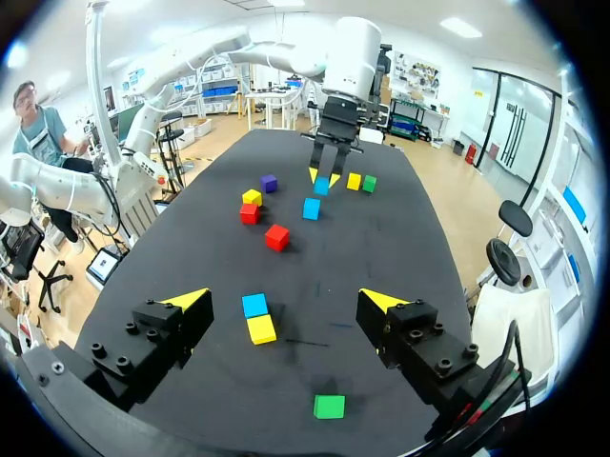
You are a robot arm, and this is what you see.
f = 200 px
**Scanning the photo from top to bottom, do you reach the red cube at [278, 235] before the yellow cube at [261, 328]?**
yes

**When a scanner sweeps this picture from top to bottom, does it reach the yellow cube at [261, 328] earlier than the red cube at [278, 235]?**
no

